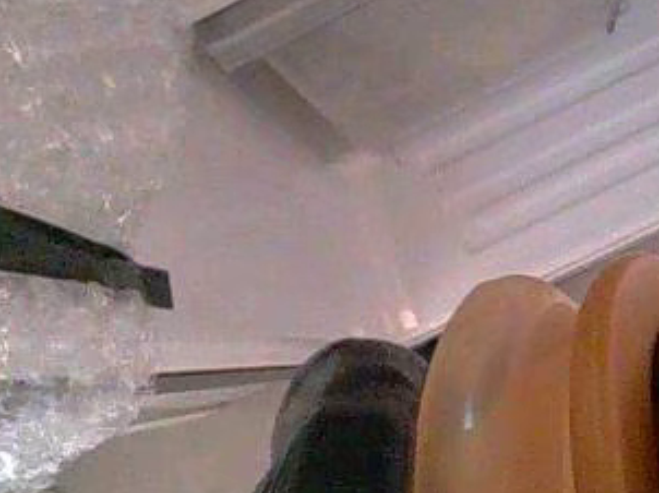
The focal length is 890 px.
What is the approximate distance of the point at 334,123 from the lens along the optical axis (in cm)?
48.6

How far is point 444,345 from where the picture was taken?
0.094 m

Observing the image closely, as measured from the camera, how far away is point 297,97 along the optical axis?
0.450 metres

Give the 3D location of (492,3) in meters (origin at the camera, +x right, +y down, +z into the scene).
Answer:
(0.079, -0.118, 0.432)

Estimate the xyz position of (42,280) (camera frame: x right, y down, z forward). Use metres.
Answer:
(-0.054, 0.007, 0.180)

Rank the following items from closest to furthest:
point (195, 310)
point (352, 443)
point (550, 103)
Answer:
point (352, 443)
point (195, 310)
point (550, 103)

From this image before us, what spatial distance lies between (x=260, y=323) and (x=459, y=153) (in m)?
0.251

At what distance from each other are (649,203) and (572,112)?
0.239 feet

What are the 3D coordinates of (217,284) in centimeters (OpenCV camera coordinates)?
(-3.6, 1.3, 29.8)

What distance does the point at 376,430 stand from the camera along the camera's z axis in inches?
2.89

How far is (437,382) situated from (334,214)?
430 millimetres

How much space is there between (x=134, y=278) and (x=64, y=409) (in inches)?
1.58

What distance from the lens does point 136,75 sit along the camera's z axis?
8.70 inches

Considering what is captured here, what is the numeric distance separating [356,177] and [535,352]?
0.464 metres

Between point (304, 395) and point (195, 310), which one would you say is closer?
point (304, 395)

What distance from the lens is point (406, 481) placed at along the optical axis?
7.1 centimetres

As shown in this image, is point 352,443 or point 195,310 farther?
point 195,310

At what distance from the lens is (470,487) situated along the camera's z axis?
0.076 meters

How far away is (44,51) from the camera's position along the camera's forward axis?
0.181 metres

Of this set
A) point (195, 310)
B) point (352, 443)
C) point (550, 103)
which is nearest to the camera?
point (352, 443)

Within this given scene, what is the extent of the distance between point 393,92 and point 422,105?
3.5 centimetres

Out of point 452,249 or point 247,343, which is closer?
point 247,343

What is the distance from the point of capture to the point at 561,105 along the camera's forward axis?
529mm
